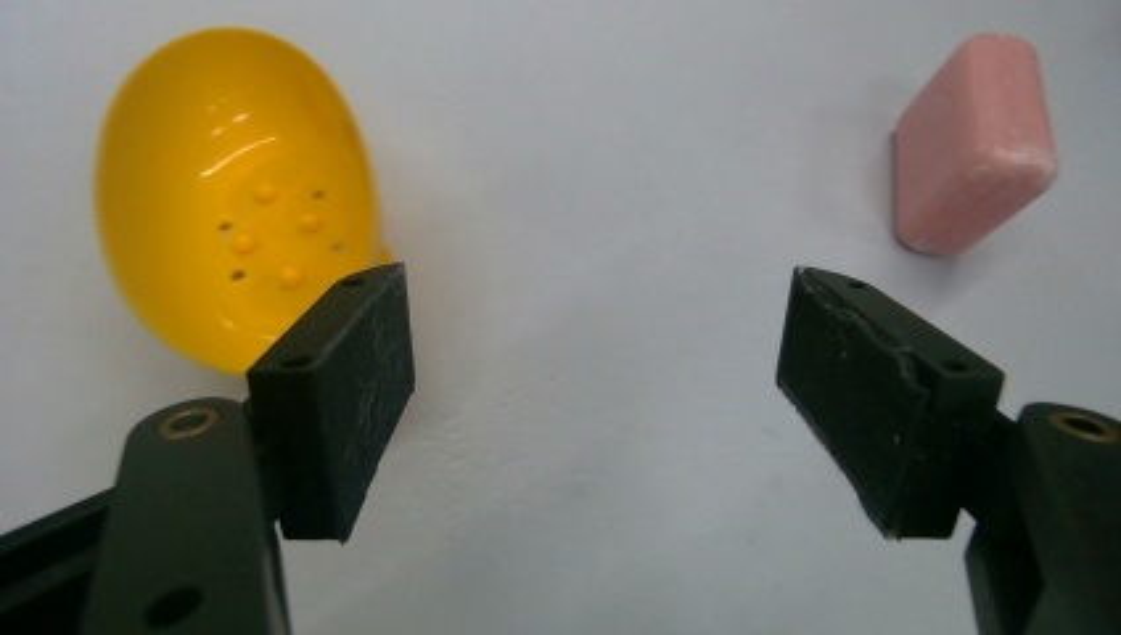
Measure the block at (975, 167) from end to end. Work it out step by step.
True size ≈ 8.2 cm
Endpoints: (975, 38), (975, 244)
Size in the image = 244 - 38 = 206 px
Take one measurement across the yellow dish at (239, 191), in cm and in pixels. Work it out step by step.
True size ≈ 8.2 cm
Endpoints: (114, 275), (343, 103)
Size in the image = sqrt((343 - 114)^2 + (275 - 103)^2) = 286 px
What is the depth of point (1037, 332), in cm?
22.7
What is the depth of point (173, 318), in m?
0.152
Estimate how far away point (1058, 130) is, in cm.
28.0
